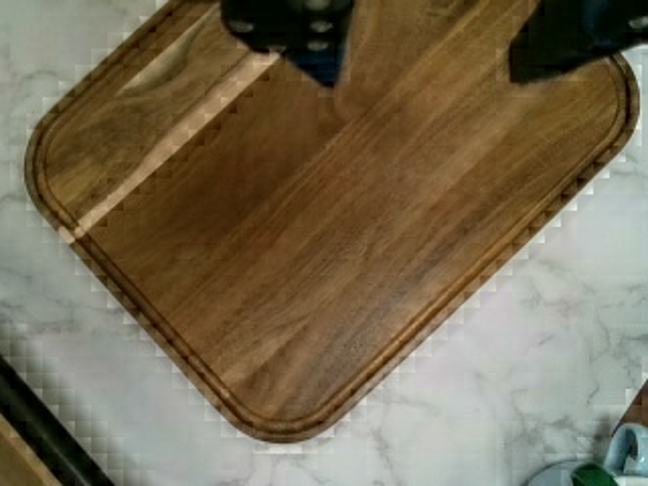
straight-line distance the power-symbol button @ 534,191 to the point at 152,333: power-symbol button not visible
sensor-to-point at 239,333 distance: 44.1cm
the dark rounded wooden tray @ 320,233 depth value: 44.9cm
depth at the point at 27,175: 46.0cm
